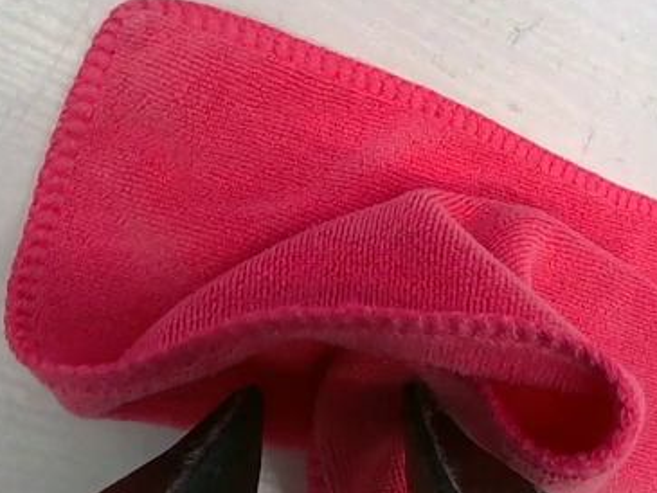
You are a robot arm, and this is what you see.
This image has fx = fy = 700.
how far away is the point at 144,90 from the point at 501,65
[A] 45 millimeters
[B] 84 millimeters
B
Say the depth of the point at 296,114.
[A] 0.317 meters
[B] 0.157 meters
B
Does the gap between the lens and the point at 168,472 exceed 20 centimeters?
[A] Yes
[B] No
B
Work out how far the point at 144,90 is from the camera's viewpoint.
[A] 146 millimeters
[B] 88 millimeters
A
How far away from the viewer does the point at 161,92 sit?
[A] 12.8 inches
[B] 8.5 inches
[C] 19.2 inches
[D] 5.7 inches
D
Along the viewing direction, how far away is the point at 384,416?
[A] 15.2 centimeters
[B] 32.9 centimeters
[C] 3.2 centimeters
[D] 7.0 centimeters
A
